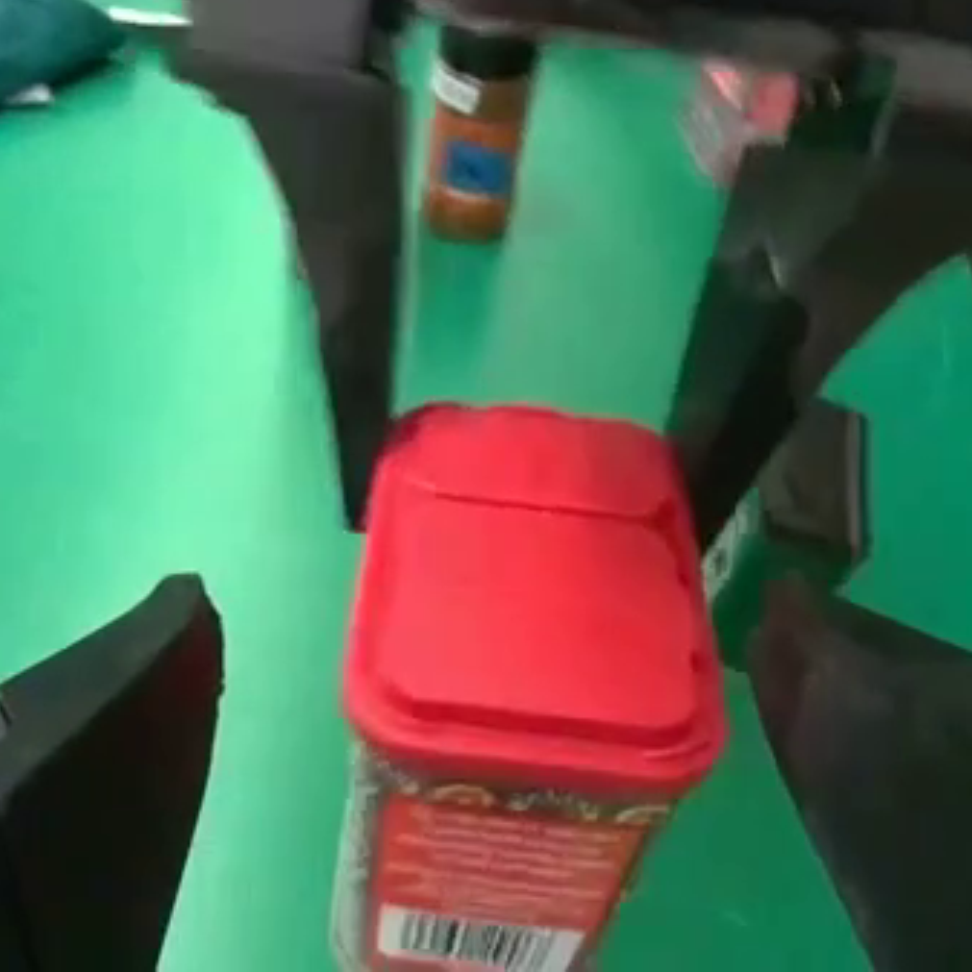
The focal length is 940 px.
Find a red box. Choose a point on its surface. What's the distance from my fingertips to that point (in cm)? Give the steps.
Where the fingertips would meet: pixel (485, 625), depth ≈ 11.0 cm
Red box: pixel (532, 641), depth ≈ 11.6 cm
Forward = object depth − fingertip depth = 11.6 − 11.0 = 0.6 cm
Right of the fingertips ≈ 0.6 cm
Down from the fingertips ≈ 0.3 cm
Distance = √(forward² + right² + down²) = √(0.6² + 0.6² + 0.3²) = 0.9 cm
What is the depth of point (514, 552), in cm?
12.7
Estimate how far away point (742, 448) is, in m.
0.14
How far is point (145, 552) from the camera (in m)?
0.33
